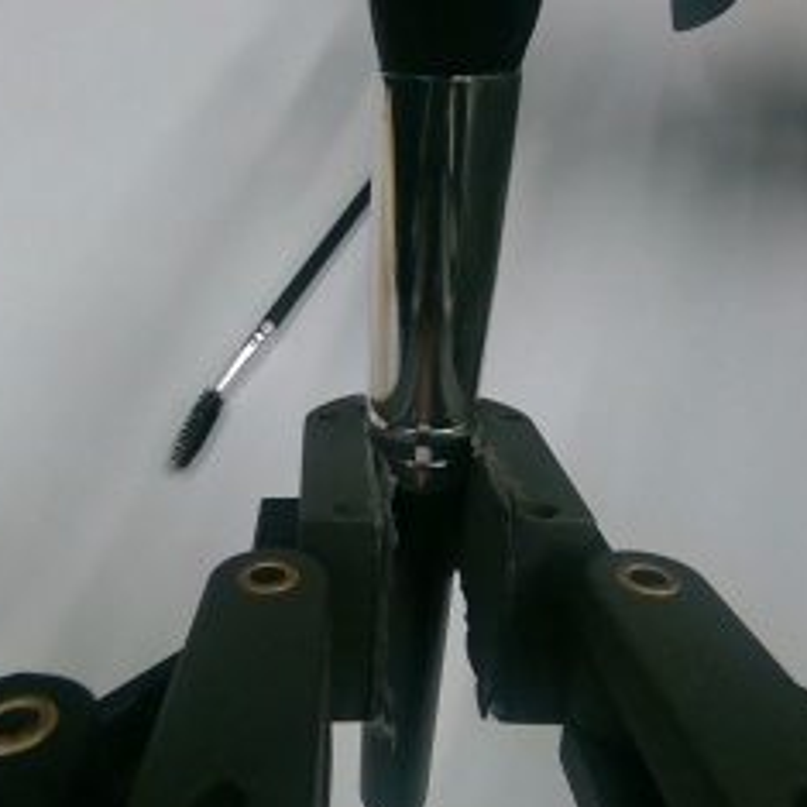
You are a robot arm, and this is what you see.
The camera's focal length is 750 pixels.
> length the chrome ferrule near (444, 156) please
Use cm. Roughly is fine. Format: JSON
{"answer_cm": 5}
> The thin black spoolie brush near (207, 406) — depth in cm? Roughly is fine. Format: JSON
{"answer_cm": 22}
> Compute the norm of the vector from the chrome ferrule near (444, 156) to the thin black spoolie brush near (207, 406). Use cm. Roughly is fine. Format: JSON
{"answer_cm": 16}
